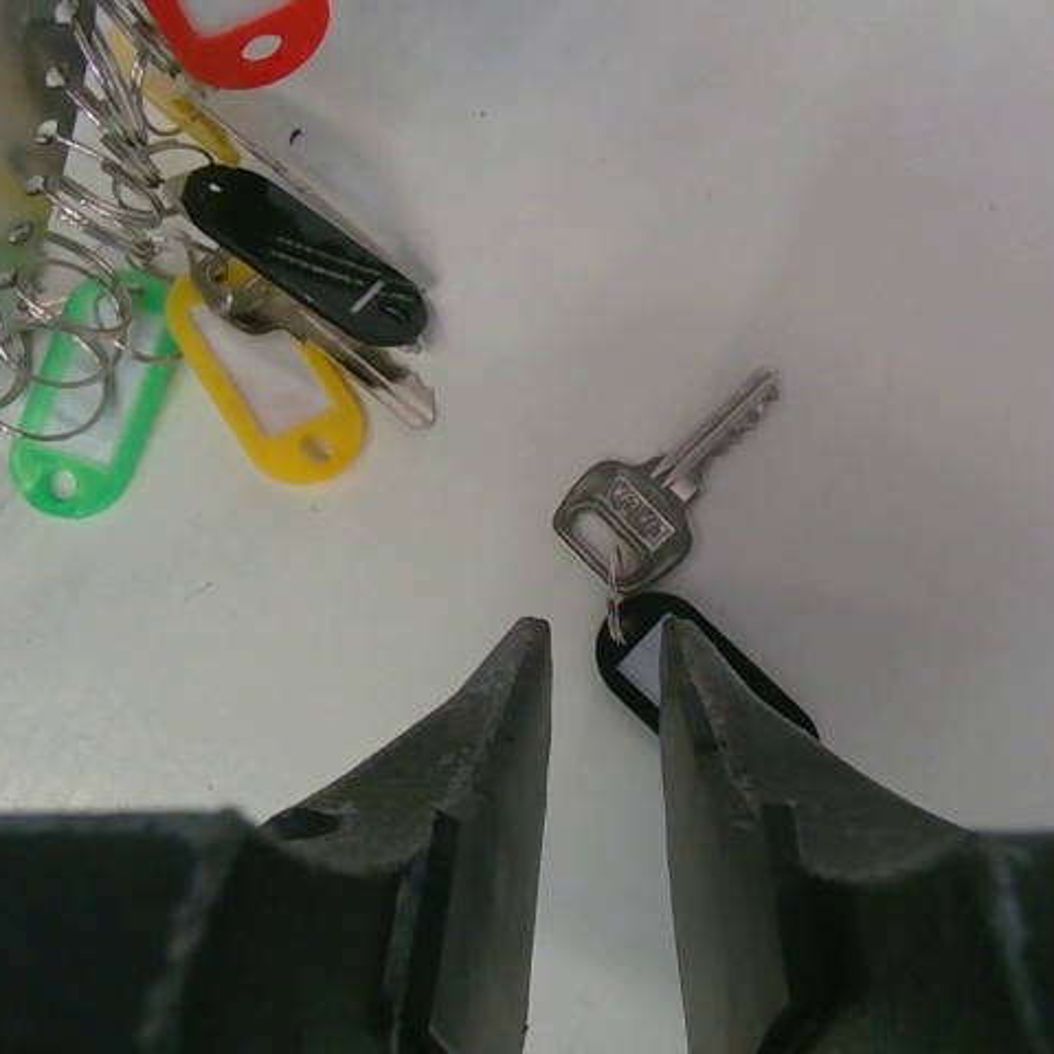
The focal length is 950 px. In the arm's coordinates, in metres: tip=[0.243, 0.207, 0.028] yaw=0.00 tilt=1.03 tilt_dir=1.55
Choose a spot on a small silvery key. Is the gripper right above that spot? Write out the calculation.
Small silvery key: pixel (629, 495)
Where the gripper would land: (599, 640)
Error right in the image: about 0.006 m
Error up in the image: about 0.028 m
Image right, in the arm's axes = (cos(yaw), sin(yaw)) = (cos(0.00), sin(0.00)) = (1.000, 0.000)
Image up, in the arm's axes = (-sin(yaw), cos(yaw)) = (0.000, 1.000)
Move = error right * image right + error up * image up = 0.006 * (1.000, 0.000) + 0.028 * (0.000, 1.000) = (0.006, 0.028) m
New position = tip + move = (0.243, 0.207) + (0.006, 0.028) = (0.249, 0.235) m
Distance to move = sqrt(0.006^2 + 0.028^2) = 0.029 m
Lined up (within 0.02 m)? 0.029 >= 0.02, so no
